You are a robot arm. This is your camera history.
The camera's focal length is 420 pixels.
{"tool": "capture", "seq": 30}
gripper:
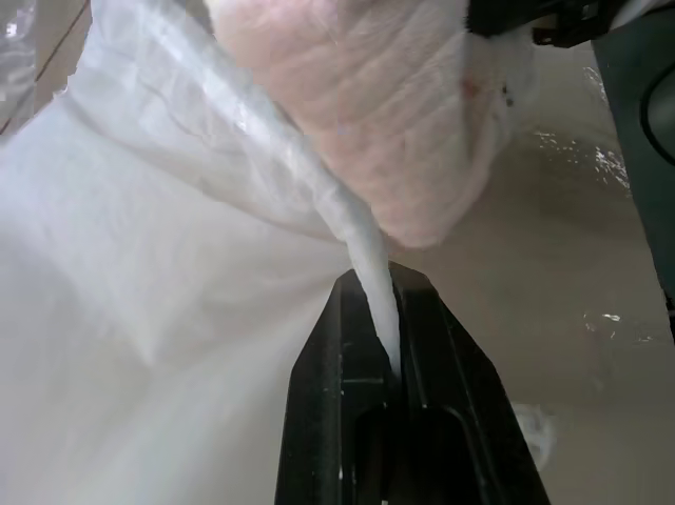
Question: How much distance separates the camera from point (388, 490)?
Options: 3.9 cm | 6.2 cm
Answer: 6.2 cm

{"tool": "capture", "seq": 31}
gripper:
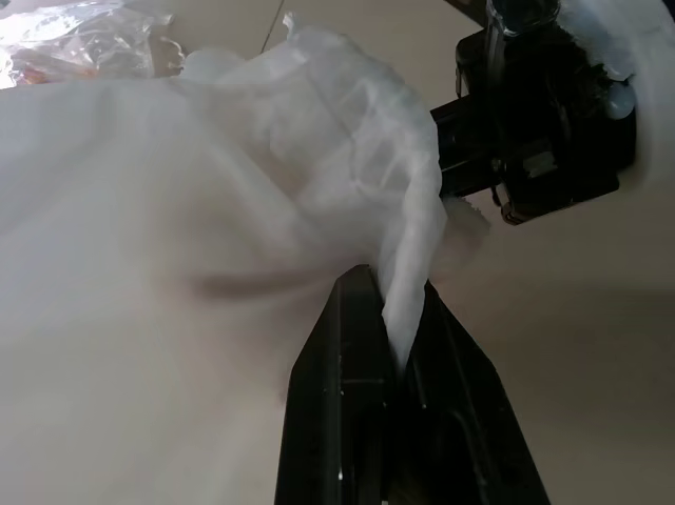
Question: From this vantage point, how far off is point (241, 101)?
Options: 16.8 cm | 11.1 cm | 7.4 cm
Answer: 11.1 cm

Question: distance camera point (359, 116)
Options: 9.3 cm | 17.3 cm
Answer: 9.3 cm

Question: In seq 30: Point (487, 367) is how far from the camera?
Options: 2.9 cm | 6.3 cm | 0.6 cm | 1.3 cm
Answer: 6.3 cm

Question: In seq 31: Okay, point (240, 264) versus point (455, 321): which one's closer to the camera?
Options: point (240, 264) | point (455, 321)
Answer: point (455, 321)

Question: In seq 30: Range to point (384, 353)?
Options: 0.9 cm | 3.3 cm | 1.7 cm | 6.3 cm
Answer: 6.3 cm

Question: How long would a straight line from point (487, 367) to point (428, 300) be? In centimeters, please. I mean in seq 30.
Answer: 1.4 cm.

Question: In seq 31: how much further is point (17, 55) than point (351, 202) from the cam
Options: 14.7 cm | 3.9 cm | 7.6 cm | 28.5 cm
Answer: 28.5 cm

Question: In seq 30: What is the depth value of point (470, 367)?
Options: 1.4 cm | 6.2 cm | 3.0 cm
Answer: 6.2 cm

